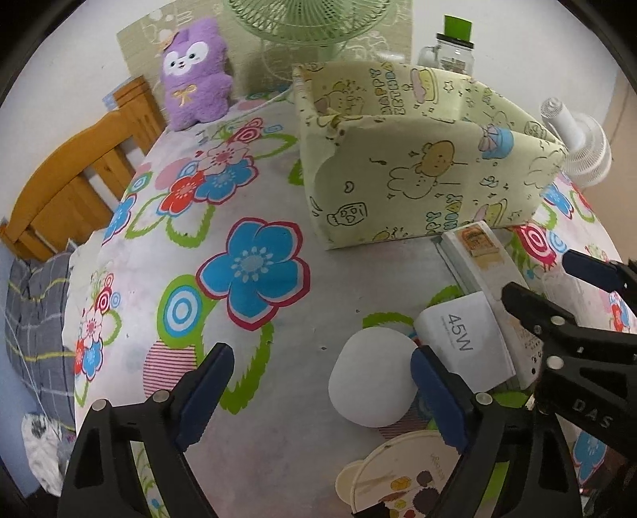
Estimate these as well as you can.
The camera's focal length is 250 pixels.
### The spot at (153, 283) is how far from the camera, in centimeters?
17.6 cm

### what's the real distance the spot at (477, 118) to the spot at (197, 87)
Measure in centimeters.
41.0 cm

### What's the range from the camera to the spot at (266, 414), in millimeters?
125 mm

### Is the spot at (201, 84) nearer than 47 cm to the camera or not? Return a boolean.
true

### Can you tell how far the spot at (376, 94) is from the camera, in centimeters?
18.7 cm

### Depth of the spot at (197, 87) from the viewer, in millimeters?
272 mm

